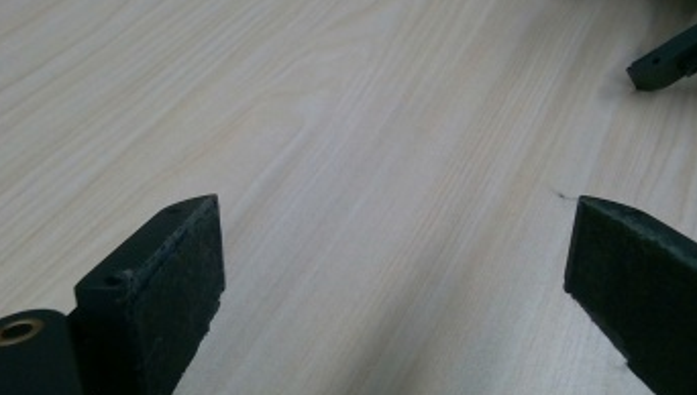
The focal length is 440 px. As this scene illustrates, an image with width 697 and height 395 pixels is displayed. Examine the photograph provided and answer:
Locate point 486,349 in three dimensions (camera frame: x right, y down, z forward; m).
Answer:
(0.049, 0.054, 0.157)

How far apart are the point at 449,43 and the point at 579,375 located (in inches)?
6.72

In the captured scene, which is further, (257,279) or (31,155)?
(31,155)

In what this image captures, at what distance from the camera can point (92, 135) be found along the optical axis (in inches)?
8.10

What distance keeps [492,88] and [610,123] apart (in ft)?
0.191

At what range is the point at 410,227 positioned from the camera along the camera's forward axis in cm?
18.1

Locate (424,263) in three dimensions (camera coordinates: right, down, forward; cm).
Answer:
(3.0, 2.6, 17.3)

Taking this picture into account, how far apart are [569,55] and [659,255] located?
19.6cm

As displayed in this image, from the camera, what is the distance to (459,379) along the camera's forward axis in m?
0.152

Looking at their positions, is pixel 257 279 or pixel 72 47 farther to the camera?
pixel 72 47

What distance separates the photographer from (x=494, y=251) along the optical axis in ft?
0.576

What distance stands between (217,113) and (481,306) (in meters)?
0.147

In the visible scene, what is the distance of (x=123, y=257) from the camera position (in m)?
0.070

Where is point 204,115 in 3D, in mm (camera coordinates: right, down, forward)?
(-68, -40, 212)

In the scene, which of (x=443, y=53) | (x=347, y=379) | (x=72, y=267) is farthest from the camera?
(x=443, y=53)

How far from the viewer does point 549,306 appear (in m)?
0.164

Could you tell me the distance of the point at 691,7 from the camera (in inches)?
9.97

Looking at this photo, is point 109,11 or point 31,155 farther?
point 109,11

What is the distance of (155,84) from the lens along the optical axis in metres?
0.222

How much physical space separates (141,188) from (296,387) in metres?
0.107

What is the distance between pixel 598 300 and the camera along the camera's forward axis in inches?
3.33

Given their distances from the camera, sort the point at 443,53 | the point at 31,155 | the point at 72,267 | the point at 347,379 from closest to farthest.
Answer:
the point at 347,379 < the point at 72,267 < the point at 31,155 < the point at 443,53
